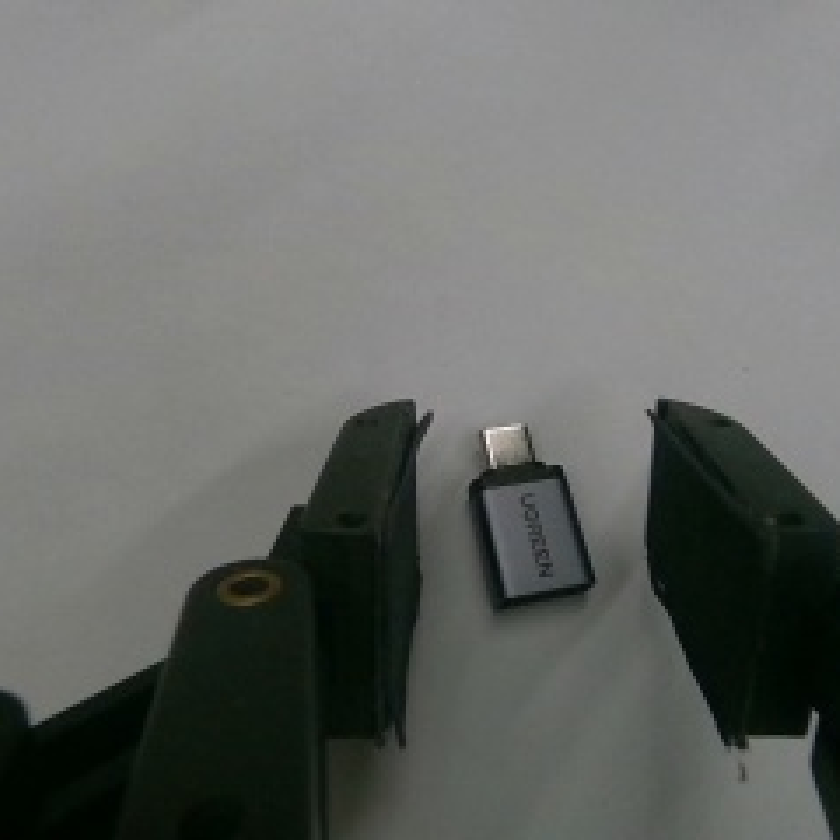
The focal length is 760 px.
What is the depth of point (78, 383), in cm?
11.5
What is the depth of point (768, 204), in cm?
15.1
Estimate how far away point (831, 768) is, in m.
0.066
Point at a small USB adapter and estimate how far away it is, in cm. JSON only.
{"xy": [537, 565], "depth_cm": 10.7}
